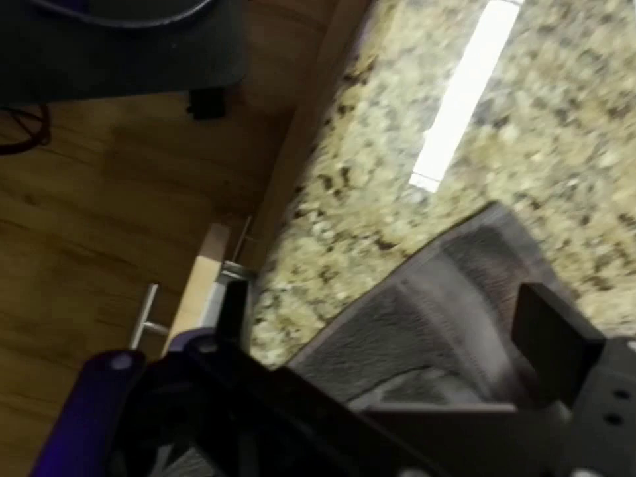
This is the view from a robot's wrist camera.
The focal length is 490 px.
Input: Depth of point (437, 174) from the viewer in centimetres? Digits only.
Output: 31.7
Input: Quick one: depth of point (279, 241) in centimetres? Digits only.
Output: 31.8
Input: How far away does point (89, 211) sit from the point where this was shot in centimetres? Digits only.
Output: 111.8
Input: Roughly how far is point (437, 145) from point (458, 207) in the actual scene in centimetres? Digits only.
Output: 4.3
Input: Estimate how far from the lens point (116, 328) is. (in centimetres) Digits only.
Output: 120.0
Input: Report the point-to-point distance between point (89, 211) and point (191, 176). (in centimetres) Digits only.
Output: 25.2
Input: I want to know how far point (458, 207) is from the camera. (in centimetres) Digits only.
Output: 32.3
Input: What's the camera depth reading for point (437, 145) in centimetres? Digits only.
Output: 31.3
